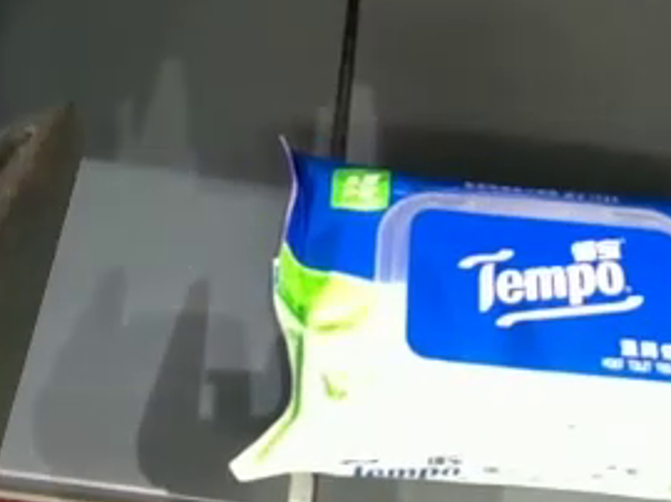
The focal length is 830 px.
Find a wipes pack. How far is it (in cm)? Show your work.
Pixel: (552, 329)
Edges: (539, 488), (574, 194)
Span in the image = √((574 - 539)² + (488 - 194)²) = 296 px
Physical span ≈ 10.4 cm
Depth = focal length · physical span / span in the image = 830 · 10.4 / 296 = 29.2 cm
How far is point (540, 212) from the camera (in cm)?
30.1
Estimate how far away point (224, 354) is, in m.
0.313
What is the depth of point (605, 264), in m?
0.288
